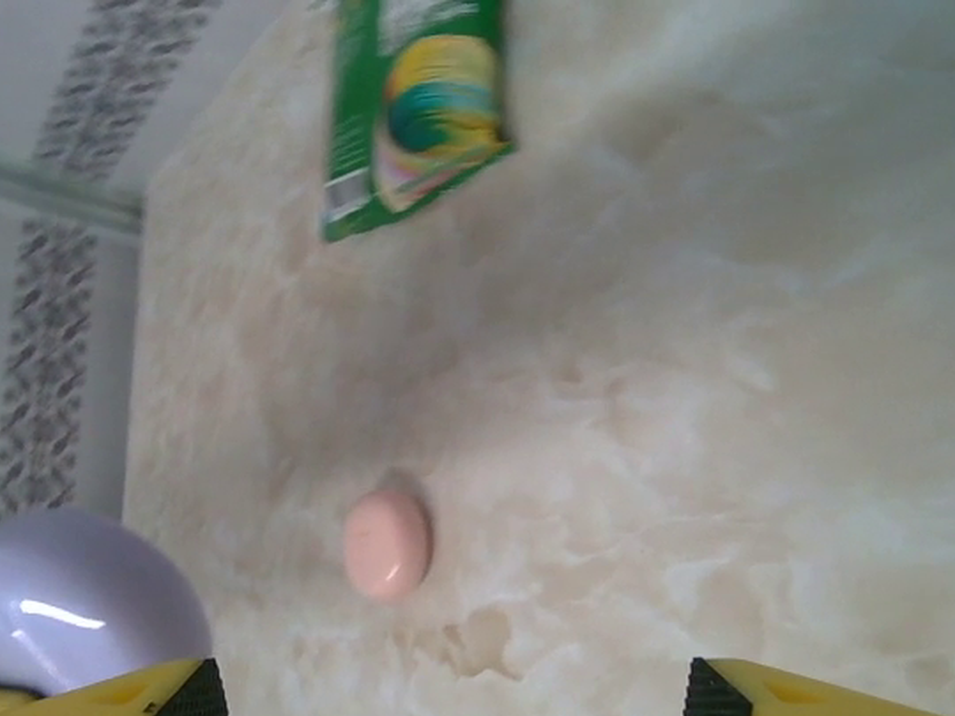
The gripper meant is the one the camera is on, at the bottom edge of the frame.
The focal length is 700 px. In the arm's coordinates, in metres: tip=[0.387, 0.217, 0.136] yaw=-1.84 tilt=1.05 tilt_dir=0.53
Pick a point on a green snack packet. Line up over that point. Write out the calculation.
Green snack packet: pixel (420, 62)
Spot straight below the gripper: (851, 637)
Gap right in the image ≈ -0.133 m
Gap up in the image ≈ 0.230 m
Image right, in the arm's axes = (cos(yaw), sin(yaw)) = (cos(-1.84), sin(-1.84)) = (-0.266, -0.964)
Image up, in the arm's axes = (-sin(yaw), cos(yaw)) = (0.964, -0.266)
Move = gap right × image right + gap up × image up = -0.133 × (-0.266, -0.964) + 0.230 × (0.964, -0.266) = (0.257, 0.067) m
New position = tip + move = (0.387, 0.217) + (0.257, 0.067) = (0.644, 0.284) m
Length of the move = √(0.257² + 0.067²) = 0.266 m
Lined up before moving (within 0.02 m)? 0.266 ≥ 0.02, so no
